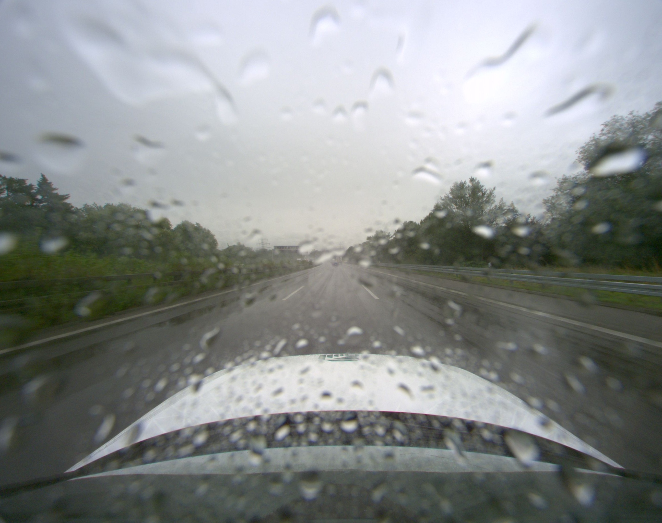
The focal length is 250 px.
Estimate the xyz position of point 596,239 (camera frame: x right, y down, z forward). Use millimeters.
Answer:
(20379, -1552, 19342)

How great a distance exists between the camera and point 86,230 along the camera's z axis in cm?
4947

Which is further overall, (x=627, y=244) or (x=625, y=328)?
(x=627, y=244)

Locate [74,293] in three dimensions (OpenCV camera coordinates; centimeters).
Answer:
(-709, 91, 673)

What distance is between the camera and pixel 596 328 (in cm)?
524

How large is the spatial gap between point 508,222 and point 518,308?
104 ft

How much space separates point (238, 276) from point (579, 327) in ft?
57.0

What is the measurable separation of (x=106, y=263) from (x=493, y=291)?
1525cm

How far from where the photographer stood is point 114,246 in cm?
4820

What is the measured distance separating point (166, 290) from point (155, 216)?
167ft

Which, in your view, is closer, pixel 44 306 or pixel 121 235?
pixel 44 306

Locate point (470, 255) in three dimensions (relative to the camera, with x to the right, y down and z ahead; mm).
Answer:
(19563, -644, 36049)

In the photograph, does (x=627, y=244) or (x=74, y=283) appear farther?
(x=627, y=244)

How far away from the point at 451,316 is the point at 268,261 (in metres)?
23.2

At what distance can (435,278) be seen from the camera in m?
19.3

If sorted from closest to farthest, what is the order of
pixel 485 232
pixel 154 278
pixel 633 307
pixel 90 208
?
pixel 633 307 < pixel 154 278 < pixel 485 232 < pixel 90 208

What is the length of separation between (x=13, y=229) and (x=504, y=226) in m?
68.8

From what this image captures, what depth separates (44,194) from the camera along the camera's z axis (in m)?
42.1

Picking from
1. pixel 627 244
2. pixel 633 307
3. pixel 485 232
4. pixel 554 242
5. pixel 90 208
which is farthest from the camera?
pixel 90 208

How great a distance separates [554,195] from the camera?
22520mm

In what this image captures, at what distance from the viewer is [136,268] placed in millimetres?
11375

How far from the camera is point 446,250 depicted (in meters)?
38.4

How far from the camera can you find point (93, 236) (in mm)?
44660
